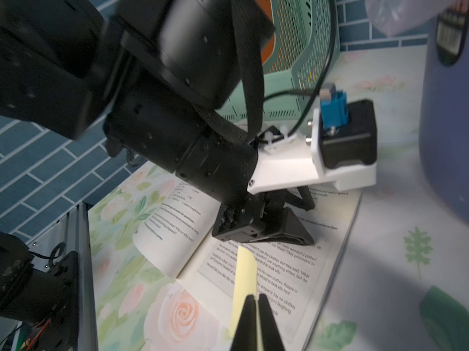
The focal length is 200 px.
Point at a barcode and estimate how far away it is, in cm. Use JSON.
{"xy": [448, 34], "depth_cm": 12.0}
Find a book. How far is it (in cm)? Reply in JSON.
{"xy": [173, 238], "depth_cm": 26.4}
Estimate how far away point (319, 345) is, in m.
0.171
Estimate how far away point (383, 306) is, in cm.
17.0
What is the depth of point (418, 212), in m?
0.203
